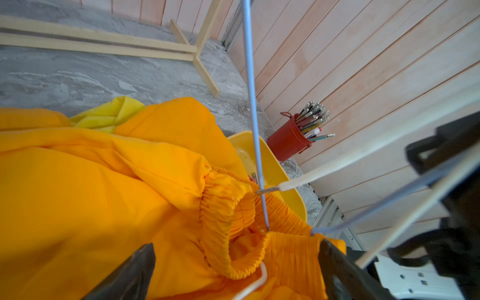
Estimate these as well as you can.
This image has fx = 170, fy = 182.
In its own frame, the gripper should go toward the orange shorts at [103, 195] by 8.7 centimeters left and 1.6 centimeters up.
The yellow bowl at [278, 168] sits 34.2 centimeters from the gripper's fingertips.
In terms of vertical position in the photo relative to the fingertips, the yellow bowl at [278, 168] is further up.
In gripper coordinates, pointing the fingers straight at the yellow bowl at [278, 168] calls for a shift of 10.6 centimeters right and 13.3 centimeters down.
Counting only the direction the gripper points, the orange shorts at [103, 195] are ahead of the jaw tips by 2.4 centimeters.
